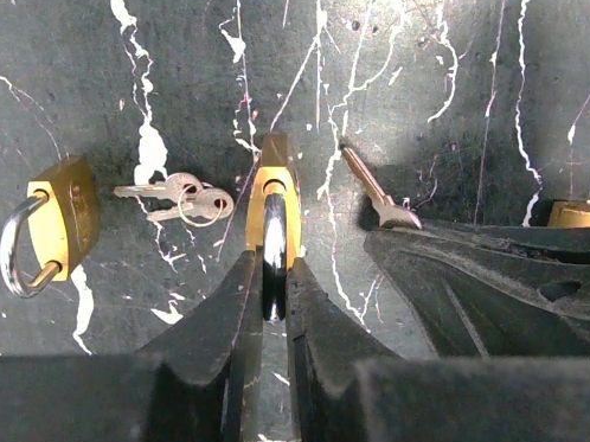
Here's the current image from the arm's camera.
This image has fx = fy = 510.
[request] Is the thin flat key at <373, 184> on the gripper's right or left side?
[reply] right
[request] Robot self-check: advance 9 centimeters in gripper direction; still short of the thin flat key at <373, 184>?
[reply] no
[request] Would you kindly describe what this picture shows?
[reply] Brass padlocks and silver keys lie on a dark, white-veined marble-like surface, with black gripper fingers reaching in from the bottom and right.
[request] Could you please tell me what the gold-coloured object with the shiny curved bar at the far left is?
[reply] It is a brass padlock with a silver shackle.
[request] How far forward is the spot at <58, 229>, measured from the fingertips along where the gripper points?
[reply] 1.9 centimeters
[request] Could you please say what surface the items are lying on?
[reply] A dark surface with white veins
